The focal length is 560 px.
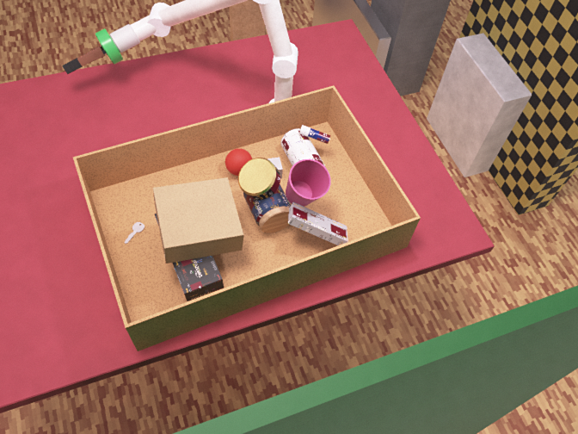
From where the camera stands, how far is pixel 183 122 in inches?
54.52

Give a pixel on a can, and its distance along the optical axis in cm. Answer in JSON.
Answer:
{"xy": [259, 178], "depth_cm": 115.1}

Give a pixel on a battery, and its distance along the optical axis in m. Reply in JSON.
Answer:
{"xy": [315, 134], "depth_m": 1.281}

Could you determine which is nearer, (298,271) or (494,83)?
(298,271)

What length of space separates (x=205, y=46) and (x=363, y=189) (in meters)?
0.613

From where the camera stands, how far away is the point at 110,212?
1.231 metres

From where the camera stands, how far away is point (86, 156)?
3.824 feet

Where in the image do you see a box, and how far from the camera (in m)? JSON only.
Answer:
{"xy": [317, 224], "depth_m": 1.148}

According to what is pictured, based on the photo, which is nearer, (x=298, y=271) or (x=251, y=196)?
(x=298, y=271)

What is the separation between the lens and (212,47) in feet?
5.042

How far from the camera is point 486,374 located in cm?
70.2

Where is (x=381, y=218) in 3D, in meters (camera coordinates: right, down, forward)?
(0.210, 0.003, 1.259)

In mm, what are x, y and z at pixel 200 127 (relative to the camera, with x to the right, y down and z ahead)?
(-194, -196, 1237)

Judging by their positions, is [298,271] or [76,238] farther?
[76,238]

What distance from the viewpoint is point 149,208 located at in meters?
1.241

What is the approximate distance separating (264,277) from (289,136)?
0.396 meters

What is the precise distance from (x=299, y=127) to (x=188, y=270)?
0.493m

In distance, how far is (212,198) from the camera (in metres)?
1.106

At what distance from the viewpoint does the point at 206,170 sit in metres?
1.305

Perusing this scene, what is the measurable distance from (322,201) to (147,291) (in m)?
0.430
